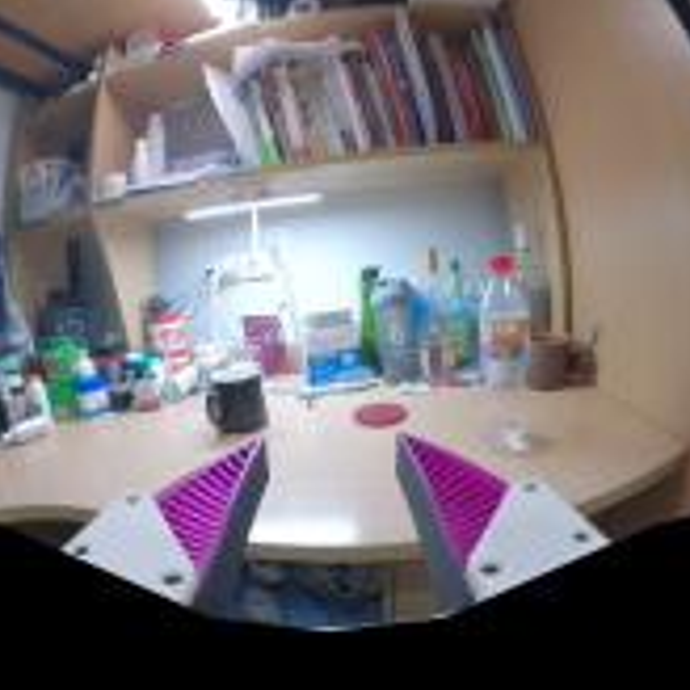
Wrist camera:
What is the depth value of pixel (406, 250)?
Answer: around 104.4 cm
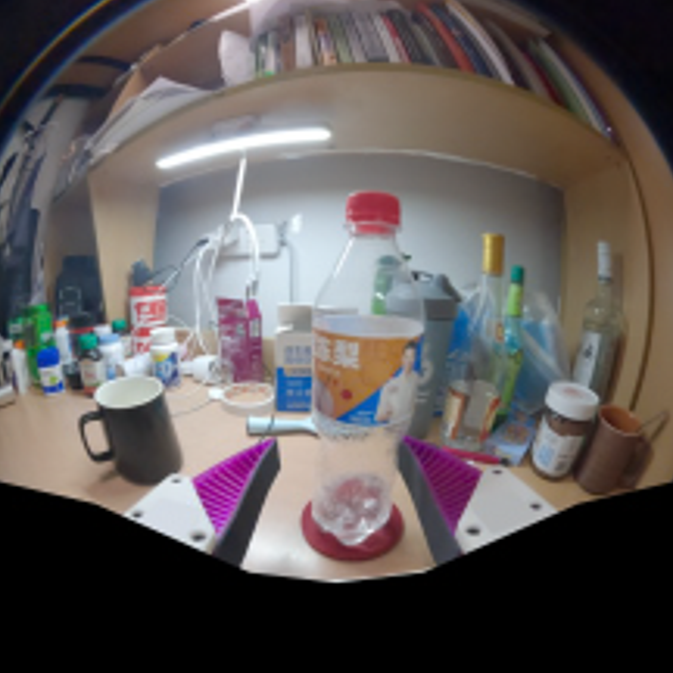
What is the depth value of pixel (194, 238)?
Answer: around 68.5 cm
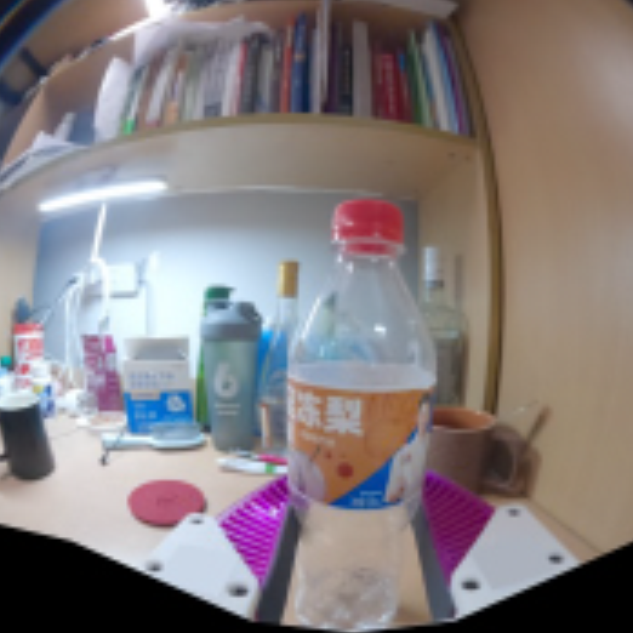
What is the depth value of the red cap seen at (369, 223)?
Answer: around 10.3 cm
